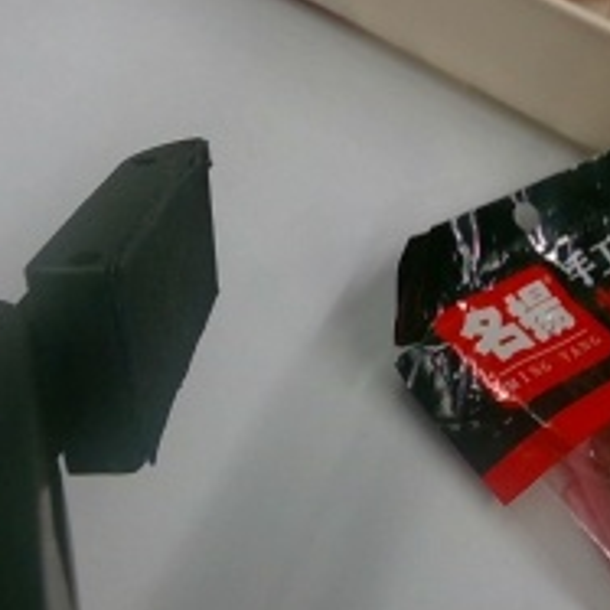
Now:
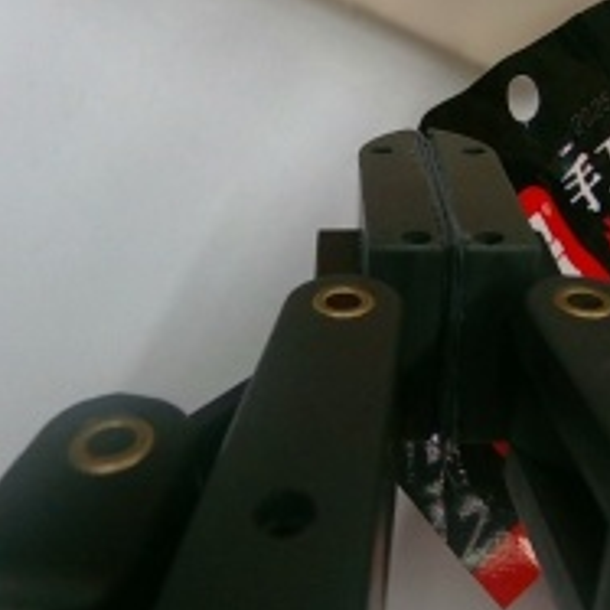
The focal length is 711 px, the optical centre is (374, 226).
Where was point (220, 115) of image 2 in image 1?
[365, 164]
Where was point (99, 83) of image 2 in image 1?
[277, 134]
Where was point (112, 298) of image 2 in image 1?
[286, 290]
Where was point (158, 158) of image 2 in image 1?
[319, 192]
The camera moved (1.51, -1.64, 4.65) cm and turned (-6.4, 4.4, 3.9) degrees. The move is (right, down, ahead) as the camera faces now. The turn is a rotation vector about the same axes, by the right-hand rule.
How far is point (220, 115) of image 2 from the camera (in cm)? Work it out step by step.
In image 1: (365, 164)
Lens distortion: small
Without the rotation = (365, 164) rotated by (6.4, -4.4, -3.9) degrees = (303, 85)
Shift in x = 303 − 220 = 83 px
Pixels from centre = 303 − 374 = -71 px
Depth = (focal length × move right − pixels from centre × move ahead) ÷ shift = (711 × 1.51 − (-71) × 4.65) ÷ 83 = (1073.61 − (-330.15)) ÷ 83 = 1403.76 ÷ 83 = 16.9 cm
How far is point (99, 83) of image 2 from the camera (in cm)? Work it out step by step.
In image 1: (277, 134)
Lens distortion: small
Without the rotation = (277, 134) rotated by (6.4, -4.4, -3.9) degrees = (209, 59)
Shift in x = 209 − 99 = 110 px
Pixels from centre = 209 − 374 = -165 px
Depth = (focal length × move right − pixels from centre × move ahead) ÷ shift = (711 × 1.51 − (-165) × 4.65) ÷ 110 = (1073.61 − (-767.25)) ÷ 110 = 1840.86 ÷ 110 = 16.7 cm
